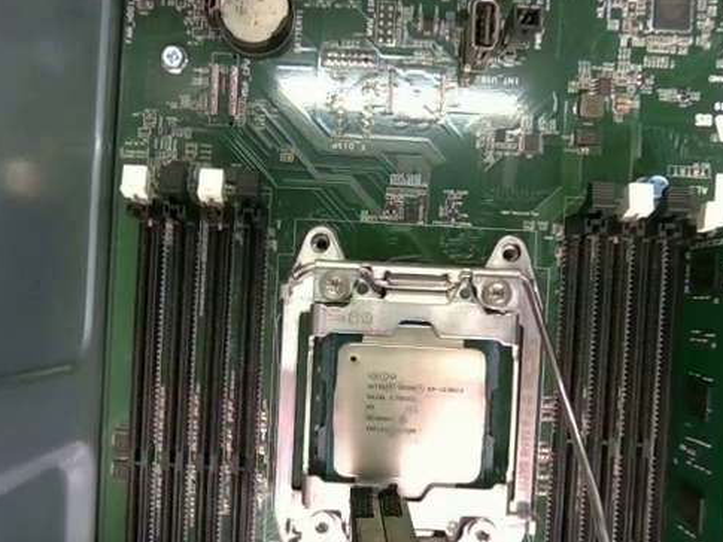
Q1. Depth to the socket at (306, 392), please. Report lengths in centimeters. Digits only.
A1. 17.2

Q2. Depth-wise, pixel (20, 116) or pixel (331, 24): which comes first?
A2. pixel (20, 116)

Q3. Estimate the camera's range to the cpu at (409, 413). Report lengths in centimeters. Digits only.
A3. 16.7

Q4. How far off is pixel (152, 273) from whoever took this picture in centimeters? Digits only.
A4. 17.2

Q5. Pixel (428, 282): less than 7 cm from camera? (yes/no)
A5. no

Q6. The socket at (306, 392) from the cpu at (409, 413), distance in centimeters? Digits only.
A6. 3.1

Q7. Give me the direct distance from pixel (331, 24) to pixel (501, 160). Report lengths in centimeters. Digits only.
A7. 6.5

Q8. what is distance of pixel (501, 160) to the camera
Report lengths in centimeters. Digits only.
A8. 18.0

